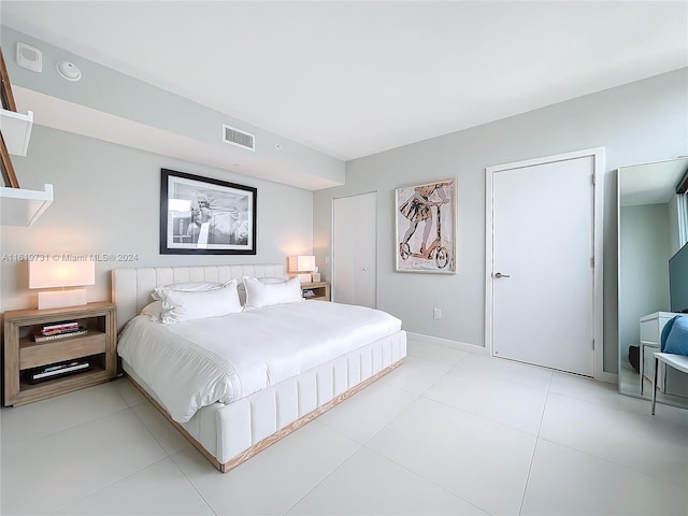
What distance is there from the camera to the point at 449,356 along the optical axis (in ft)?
10.7

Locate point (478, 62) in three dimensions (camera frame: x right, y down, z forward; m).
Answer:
(1.05, -1.52, 2.22)

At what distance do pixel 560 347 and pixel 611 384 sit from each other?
449mm

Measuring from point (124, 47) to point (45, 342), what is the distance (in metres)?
2.37

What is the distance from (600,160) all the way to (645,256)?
36.8 inches

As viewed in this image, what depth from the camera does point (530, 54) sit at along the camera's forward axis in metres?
2.13

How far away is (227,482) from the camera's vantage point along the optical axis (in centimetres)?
149

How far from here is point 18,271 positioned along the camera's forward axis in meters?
2.44

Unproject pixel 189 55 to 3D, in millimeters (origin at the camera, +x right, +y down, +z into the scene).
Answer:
(-1158, -1522, 2133)

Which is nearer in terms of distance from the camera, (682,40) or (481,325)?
(682,40)

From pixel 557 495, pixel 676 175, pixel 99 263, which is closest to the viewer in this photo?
pixel 557 495

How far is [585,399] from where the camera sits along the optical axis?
2344 mm

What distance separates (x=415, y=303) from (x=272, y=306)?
6.21 feet

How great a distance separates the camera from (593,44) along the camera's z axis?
2039 millimetres

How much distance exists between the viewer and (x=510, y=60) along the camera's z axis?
2195mm

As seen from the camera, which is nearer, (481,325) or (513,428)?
(513,428)

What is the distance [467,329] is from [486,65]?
2693 mm

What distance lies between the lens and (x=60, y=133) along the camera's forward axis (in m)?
2.60

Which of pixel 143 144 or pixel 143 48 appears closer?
pixel 143 48

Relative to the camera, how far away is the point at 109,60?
2186 millimetres

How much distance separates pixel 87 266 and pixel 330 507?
9.05 ft

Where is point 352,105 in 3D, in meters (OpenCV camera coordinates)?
(0.08, -1.54, 2.88)

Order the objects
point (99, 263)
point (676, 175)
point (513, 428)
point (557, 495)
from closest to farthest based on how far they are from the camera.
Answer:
point (557, 495)
point (513, 428)
point (676, 175)
point (99, 263)
